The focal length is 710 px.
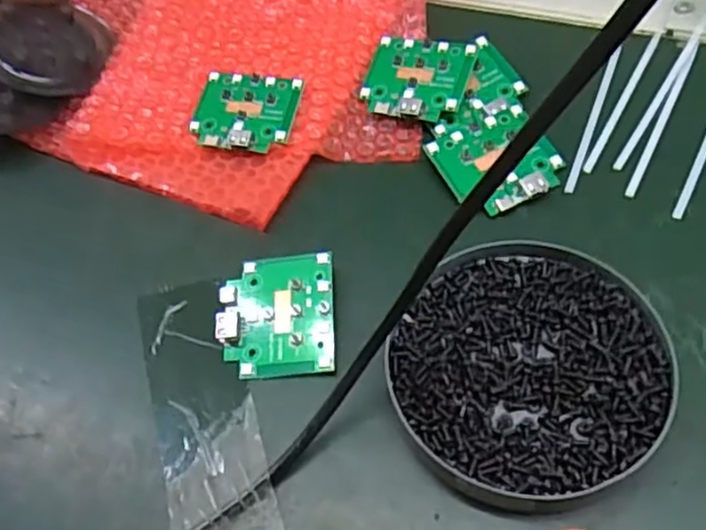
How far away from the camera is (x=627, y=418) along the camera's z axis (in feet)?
0.91

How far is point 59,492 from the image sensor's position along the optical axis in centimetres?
30.3

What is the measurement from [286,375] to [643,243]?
180mm

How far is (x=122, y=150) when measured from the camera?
39.7 centimetres

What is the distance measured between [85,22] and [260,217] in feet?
0.68

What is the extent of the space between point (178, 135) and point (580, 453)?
0.27m

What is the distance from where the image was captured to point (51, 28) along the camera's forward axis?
442 mm

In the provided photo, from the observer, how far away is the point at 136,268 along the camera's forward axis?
0.36 metres

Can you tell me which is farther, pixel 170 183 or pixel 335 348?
pixel 170 183

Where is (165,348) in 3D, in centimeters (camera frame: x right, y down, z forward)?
(-9.0, 4.0, 33.6)

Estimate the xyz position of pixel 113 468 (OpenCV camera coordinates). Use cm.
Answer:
(-10.5, 8.9, 30.6)

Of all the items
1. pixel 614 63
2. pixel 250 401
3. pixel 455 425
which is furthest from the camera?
pixel 614 63

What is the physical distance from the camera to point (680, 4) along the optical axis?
43.3 cm

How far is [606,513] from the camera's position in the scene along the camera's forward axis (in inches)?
10.83

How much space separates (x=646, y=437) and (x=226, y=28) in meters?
0.33

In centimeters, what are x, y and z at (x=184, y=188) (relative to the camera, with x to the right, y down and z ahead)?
(-9.2, -4.2, 38.3)

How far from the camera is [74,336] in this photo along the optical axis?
0.34 meters

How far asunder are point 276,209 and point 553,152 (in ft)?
0.48

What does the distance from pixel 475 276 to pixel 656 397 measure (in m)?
0.09

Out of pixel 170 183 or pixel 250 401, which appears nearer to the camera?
pixel 250 401

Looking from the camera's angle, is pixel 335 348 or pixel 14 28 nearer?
pixel 335 348

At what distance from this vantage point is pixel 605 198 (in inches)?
14.17

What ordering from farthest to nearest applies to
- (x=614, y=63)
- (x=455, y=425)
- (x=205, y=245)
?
(x=614, y=63) → (x=205, y=245) → (x=455, y=425)
